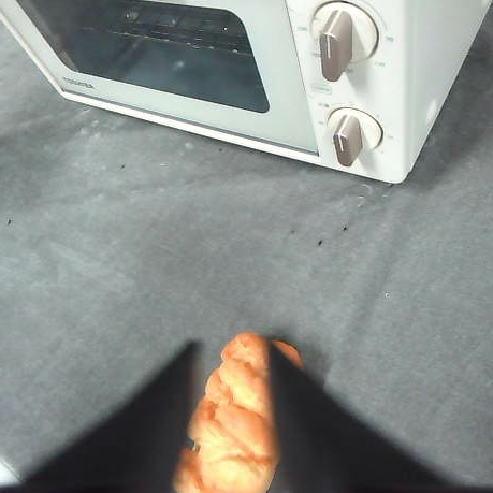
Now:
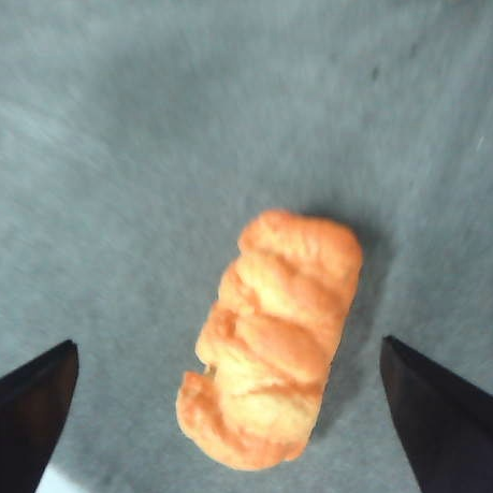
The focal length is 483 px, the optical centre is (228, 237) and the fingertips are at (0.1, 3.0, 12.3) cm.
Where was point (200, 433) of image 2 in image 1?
[185, 487]
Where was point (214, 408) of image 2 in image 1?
[196, 472]
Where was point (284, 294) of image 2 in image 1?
[248, 390]
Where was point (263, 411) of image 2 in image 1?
[229, 472]
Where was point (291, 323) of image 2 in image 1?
[252, 411]
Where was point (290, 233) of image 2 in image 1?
[255, 348]
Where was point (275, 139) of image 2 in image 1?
[252, 283]
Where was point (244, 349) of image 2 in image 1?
[219, 428]
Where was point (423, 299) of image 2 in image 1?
[348, 401]
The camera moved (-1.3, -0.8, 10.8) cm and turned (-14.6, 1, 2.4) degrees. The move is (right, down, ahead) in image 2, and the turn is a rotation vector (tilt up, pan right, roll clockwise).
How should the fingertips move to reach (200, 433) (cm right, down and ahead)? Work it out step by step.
Same point in image 1: (185, 487)
Lens distortion: small
With the camera's turn undone = (185, 487) rotated by (14.6, -1, -2.4) degrees = (188, 348)
Parallax in y = 348 − 433 = -85 px
Pixels from centre = 348 − 237 = 111 px
Depth = (focal length × move down − pixels from centre × move ahead) ÷ parallax = (483 × (-0.8) − 111 × 10.8) ÷ (-85) = (-386.4 − 1198.8) ÷ (-85) = -1585.2 ÷ (-85) = 18.6 cm
Right of the camera = (x − centre x) × depth ÷ focal length = (200 − 228) × 18.6 ÷ 483 = -1.1 cm
Down from the camera = (y − centre y) × depth ÷ focal length = (433 − 237) × 18.6 ÷ 483 = 7.5 cm
From the fingertips = (right, down, depth) − fingertips = (-1.1, 7.5, 18.6) − (0.1, 3.0, 12.3) = (-1.2, 4.5, 6.3) cm
Would the fingertips close on that exact spot? no
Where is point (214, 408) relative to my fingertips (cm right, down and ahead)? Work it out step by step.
Same point in image 1: (196, 472)
Lens distortion: small
With the camera's turn undone = (196, 472) rotated by (14.6, -1, -2.4) degrees = (197, 335)
Parallax in y = 335 − 408 = -73 px
Pixels from centre = 335 − 237 = 98 px
Depth = (focal length × move down − pixels from centre × move ahead) ÷ parallax = (483 × (-0.8) − 98 × 10.8) ÷ (-73) = (-386.4 − 1058.4) ÷ (-73) = -1444.8 ÷ (-73) = 19.8 cm
Right of the camera = (x − centre x) × depth ÷ focal length = (214 − 228) × 19.8 ÷ 483 = -0.6 cm
Down from the camera = (y − centre y) × depth ÷ focal length = (408 − 237) × 19.8 ÷ 483 = 7.0 cm
From the fingertips = (right, down, depth) − fingertips = (-0.6, 7.0, 19.8) − (0.1, 3.0, 12.3) = (-0.7, 4.0, 7.5) cm
Would the fingertips close on that exact spot? no
